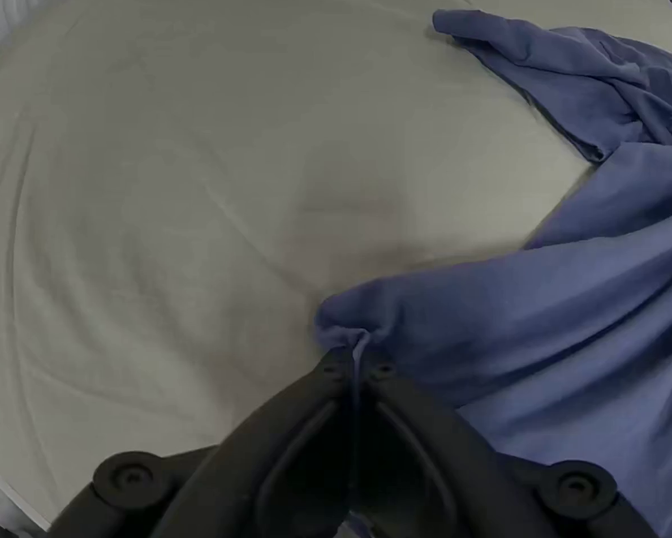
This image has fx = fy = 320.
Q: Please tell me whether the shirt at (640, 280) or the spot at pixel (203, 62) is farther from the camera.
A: the spot at pixel (203, 62)
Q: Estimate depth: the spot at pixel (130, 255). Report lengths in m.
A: 0.136 m
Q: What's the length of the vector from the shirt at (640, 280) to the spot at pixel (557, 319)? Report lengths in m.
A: 0.056 m
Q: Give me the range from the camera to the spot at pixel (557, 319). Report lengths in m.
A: 0.113 m
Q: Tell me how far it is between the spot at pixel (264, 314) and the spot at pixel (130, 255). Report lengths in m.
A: 0.074 m
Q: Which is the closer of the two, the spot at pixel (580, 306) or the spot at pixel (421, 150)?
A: the spot at pixel (580, 306)
